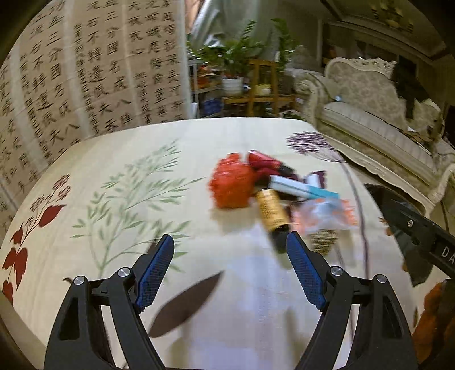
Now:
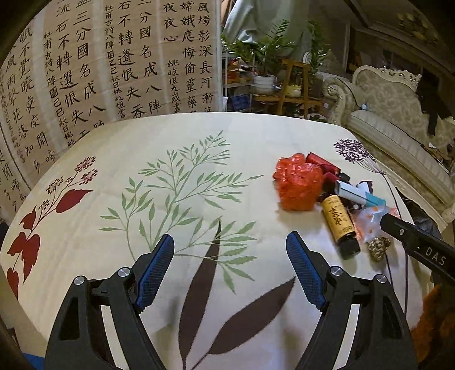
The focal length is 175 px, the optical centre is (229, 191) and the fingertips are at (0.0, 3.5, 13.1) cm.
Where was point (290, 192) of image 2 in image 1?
[218, 191]
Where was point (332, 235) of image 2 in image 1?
[267, 230]
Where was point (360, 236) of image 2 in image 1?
[301, 229]
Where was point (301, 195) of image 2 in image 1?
[229, 193]
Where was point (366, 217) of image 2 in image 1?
[309, 209]
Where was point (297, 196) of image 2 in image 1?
[225, 194]
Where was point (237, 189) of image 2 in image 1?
[179, 192]
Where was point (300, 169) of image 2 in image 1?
[228, 167]
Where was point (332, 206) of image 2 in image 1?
[262, 200]
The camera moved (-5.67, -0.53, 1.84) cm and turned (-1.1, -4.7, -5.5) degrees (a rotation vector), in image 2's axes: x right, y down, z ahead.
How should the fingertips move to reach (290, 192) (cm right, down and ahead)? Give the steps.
Same point in image 1: (218, 191)
Lens distortion: small
With the camera's turn undone = (218, 191) rotated by (1.1, 4.7, 5.5) degrees = (233, 187)
Disparity in x = 233 - 290 = -57 px
Pixels from centre = 233 - 229 = 4 px
Depth = (focal length * move right - pixels from centre * move ahead) / disparity = (175 * (-5.67) - 4 * 1.84) / (-57) = (-992.25 - 7.36) / (-57) = -999.61 / (-57) = 17.5 cm
Right of the camera ~ 6.3 cm
Down from the camera ~ 0.2 cm
From the fingertips = (right, down, depth) - fingertips = (6.3, 0.2, 17.5) - (0.0, 3.5, 13.1) = (6.3, -3.3, 4.4) cm
Would closing now pinch that exact spot? no
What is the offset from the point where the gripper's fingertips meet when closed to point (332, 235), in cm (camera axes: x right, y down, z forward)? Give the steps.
Same point in image 1: (267, 230)
Lens distortion: too large to triangulate
Depth ~ 15.7 cm
Right of the camera ~ 10.8 cm
Down from the camera ~ 4.7 cm
From the fingertips = (right, down, depth) - fingertips = (10.8, 4.7, 15.7) - (0.0, 3.5, 13.1) = (10.8, 1.2, 2.6) cm
Would closing now pinch that exact spot? no
